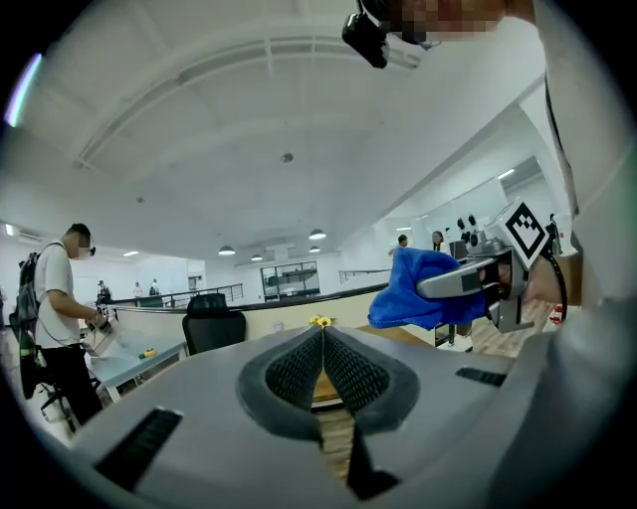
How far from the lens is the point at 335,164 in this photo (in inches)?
119.29

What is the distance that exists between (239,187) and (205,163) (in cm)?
99.6

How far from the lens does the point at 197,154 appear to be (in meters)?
2.01

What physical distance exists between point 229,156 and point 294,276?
5.38 m

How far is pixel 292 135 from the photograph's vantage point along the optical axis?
87.23 inches

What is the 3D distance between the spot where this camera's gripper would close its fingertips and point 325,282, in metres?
6.62

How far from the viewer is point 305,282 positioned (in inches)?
265.42

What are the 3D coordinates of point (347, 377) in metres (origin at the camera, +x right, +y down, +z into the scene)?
(0.016, 0.074, 0.073)

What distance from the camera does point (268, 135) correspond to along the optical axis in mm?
2129

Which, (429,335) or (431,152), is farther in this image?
(431,152)

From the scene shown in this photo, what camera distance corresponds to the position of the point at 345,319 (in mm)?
1102

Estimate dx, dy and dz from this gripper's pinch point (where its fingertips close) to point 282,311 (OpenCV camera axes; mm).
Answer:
(-302, 396, 966)

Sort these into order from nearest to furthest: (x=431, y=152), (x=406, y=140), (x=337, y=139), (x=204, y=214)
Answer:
(x=431, y=152), (x=406, y=140), (x=337, y=139), (x=204, y=214)

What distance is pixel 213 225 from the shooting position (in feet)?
14.09

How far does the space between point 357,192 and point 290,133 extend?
217.5 cm

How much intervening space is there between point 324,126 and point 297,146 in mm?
645

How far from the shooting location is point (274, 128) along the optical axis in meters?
2.02

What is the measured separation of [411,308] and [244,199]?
4.39m

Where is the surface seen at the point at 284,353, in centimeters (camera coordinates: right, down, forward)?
(-1.8, 5.1, 6.6)

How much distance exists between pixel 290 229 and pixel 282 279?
101.76 inches

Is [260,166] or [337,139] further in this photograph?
[260,166]

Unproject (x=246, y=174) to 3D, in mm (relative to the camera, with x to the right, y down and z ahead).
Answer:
(-1642, -1729, 2890)

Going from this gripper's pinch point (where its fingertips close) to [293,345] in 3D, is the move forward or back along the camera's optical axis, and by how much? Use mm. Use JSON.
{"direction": "back", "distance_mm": 34}

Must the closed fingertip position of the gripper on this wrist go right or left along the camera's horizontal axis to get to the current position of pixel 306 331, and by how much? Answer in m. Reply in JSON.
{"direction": "left", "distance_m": 0.018}

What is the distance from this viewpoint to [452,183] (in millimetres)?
2751

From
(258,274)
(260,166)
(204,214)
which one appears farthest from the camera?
(258,274)
